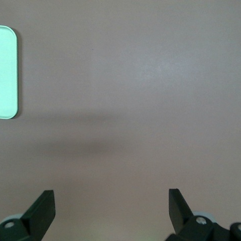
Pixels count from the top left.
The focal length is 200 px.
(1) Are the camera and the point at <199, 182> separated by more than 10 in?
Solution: Yes.
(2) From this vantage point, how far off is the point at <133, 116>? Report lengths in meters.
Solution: Roughly 0.590 m.
